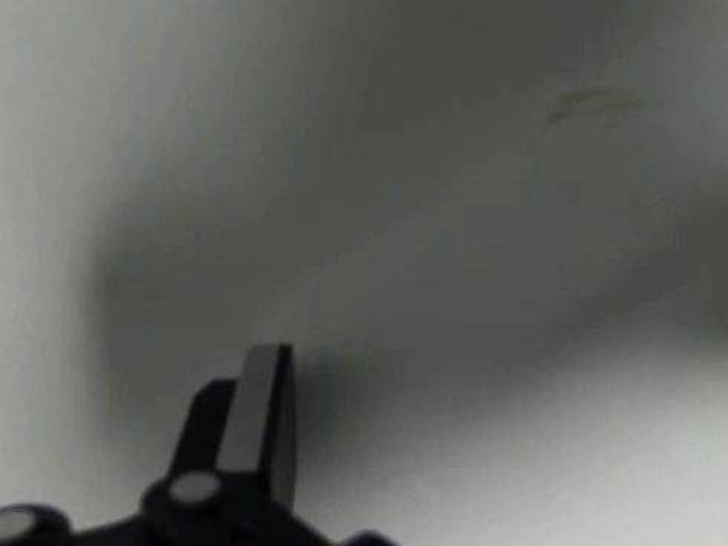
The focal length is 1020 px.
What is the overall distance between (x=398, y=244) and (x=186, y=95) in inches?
1.51

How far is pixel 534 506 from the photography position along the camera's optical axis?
16.7cm

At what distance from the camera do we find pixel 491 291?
0.16 metres

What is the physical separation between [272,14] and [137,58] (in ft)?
0.07

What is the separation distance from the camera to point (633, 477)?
16.7 cm

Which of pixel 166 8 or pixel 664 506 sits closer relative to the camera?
pixel 166 8

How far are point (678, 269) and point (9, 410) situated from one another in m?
0.11

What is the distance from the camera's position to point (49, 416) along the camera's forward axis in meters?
0.16

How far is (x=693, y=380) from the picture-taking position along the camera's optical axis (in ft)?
0.54

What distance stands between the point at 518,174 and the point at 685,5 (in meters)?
0.04

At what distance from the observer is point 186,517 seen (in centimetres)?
11.1

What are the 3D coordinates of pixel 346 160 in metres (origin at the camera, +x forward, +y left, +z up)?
(0.152, 0.003, 0.017)

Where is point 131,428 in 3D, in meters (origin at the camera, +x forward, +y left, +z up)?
(0.159, 0.036, -0.024)

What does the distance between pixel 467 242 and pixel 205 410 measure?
0.155 ft

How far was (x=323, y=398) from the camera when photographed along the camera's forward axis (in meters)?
0.16

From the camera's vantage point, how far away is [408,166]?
0.500 ft

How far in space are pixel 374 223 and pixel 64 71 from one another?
1.97 inches

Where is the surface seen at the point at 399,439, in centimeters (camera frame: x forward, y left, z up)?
(16.3, -0.6, -2.7)

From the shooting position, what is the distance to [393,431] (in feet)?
0.53

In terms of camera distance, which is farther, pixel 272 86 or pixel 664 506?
pixel 664 506
